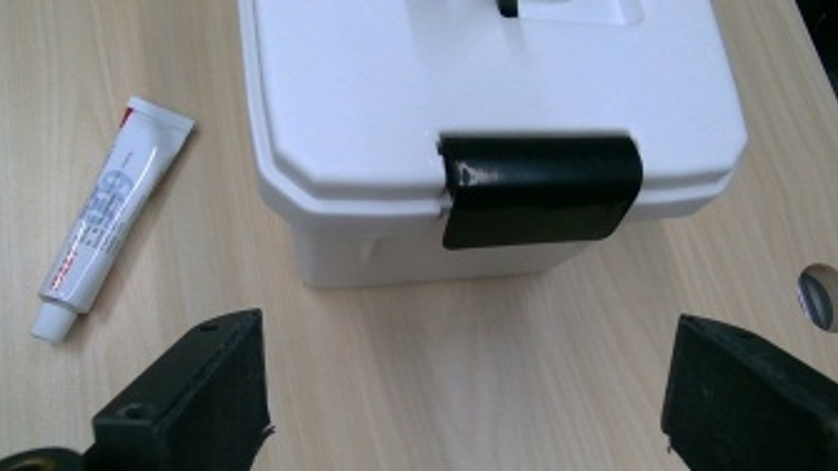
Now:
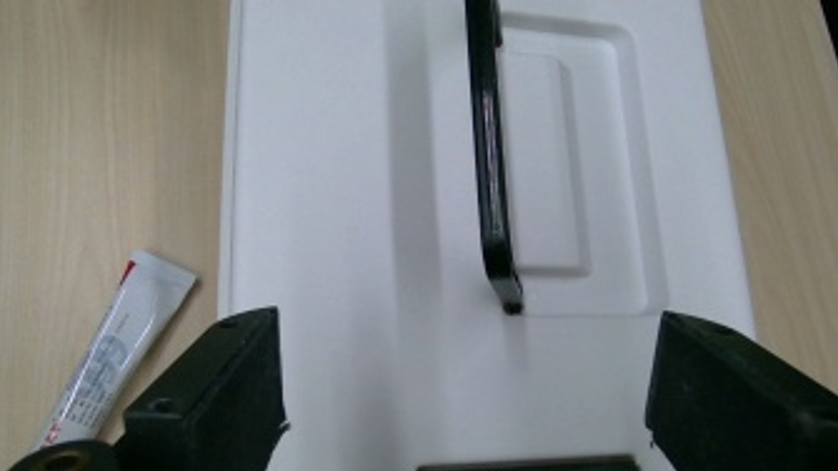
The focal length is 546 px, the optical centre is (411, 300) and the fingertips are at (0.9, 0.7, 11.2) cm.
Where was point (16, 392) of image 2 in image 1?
[26, 234]
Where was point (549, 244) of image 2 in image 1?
out of view
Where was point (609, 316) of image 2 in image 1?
[599, 26]
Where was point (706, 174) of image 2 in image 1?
out of view
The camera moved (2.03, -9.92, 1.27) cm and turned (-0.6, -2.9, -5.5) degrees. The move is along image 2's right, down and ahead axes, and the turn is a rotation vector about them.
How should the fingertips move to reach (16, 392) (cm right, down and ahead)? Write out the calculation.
Same point in image 1: (26, 234)
Lens distortion: small
With the camera's turn undone = (26, 234) rotated by (0.6, 2.9, 5.5) degrees = (73, 196)
Shift in y = 196 − 392 = -196 px
Pixels from centre = 196 − 300 = -104 px
Depth = (focal length × move down − pixels from centre × move ahead) / shift = (546 × (-9.92) − (-104) × 1.27) / (-196) = (-5416.32 − (-132.08)) / (-196) = -5284.24 / (-196) = 27.0 cm
Right of the camera ≈ -19.8 cm
Down from the camera ≈ 4.6 cm
From the fingertips = (right, down, depth) − fingertips = (-19.8, 4.6, 27.0) − (0.9, 0.7, 11.2) = (-20.7, 3.9, 15.8) cm
Between the fingers? no
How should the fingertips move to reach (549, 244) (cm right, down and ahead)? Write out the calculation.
Same point in image 1: out of view, so can't triangulate
Estimated depth ≈ 18.0 cm
Right of the camera = (x − centre x) × depth / focal length = (549 − 411) × 18.0 / 546 = 4.5 cm
Down from the camera = (y − centre y) × depth / focal length = (244 − 300) × 18.0 / 546 = -1.8 cm
From the fingertips = (right, down, depth) − fingertips = (4.5, -1.8, 18.0) − (0.9, 0.7, 11.2) = (3.6, -2.5, 6.8) cm
Between the fingers? no
